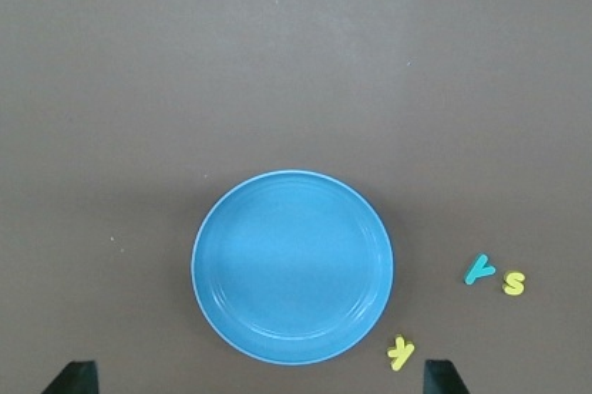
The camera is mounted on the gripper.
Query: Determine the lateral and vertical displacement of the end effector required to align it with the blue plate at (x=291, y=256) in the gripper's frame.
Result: To line the gripper up with the blue plate at (x=291, y=256) in its own frame, it should move 3 mm to the right and 66 mm down.
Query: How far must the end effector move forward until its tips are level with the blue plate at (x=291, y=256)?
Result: The forward distance from the fingertips along the tool axis to the blue plate at (x=291, y=256) is 389 mm.
